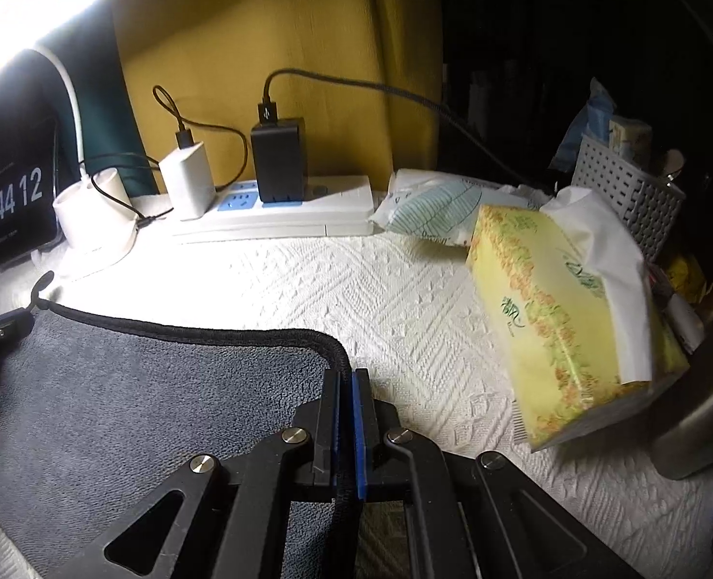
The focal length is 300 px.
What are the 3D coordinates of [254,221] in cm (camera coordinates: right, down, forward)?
(-8.5, -5.7, 23.5)

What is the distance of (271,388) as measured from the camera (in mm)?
142

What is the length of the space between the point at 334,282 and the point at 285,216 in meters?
0.07

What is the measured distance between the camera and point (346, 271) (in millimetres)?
217

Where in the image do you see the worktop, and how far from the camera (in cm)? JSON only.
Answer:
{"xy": [397, 297], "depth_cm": 19.9}

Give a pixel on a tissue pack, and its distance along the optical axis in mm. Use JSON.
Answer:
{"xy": [435, 205], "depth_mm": 192}

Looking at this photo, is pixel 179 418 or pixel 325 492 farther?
pixel 179 418

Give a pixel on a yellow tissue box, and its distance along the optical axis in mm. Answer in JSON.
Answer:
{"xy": [566, 321], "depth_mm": 92}

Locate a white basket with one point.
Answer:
(629, 185)

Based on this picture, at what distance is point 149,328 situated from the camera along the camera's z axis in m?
0.16

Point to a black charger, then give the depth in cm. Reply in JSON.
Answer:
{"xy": [280, 159], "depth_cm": 21.2}

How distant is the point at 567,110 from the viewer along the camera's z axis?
21.4cm

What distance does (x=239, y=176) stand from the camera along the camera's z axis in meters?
0.27

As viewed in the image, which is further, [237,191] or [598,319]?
[237,191]

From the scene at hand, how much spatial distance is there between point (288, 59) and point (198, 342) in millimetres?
224

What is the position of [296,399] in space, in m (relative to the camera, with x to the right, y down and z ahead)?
(-0.029, 0.055, 0.139)

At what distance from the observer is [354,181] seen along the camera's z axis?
0.27 m

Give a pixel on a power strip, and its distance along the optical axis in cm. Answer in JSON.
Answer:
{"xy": [280, 210], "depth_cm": 23.4}

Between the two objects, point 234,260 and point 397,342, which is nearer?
point 397,342

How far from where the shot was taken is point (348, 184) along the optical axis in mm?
266

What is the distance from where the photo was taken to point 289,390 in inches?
5.59

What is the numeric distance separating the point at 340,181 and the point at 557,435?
0.26m

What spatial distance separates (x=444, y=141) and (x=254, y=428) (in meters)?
0.30
